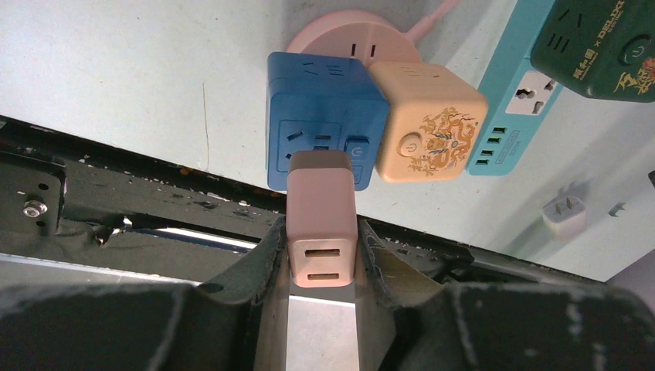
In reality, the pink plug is 0.025 meters wide.
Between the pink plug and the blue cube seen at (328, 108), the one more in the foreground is the pink plug.
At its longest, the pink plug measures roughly 0.055 meters.
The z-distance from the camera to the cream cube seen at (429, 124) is 0.178 meters.
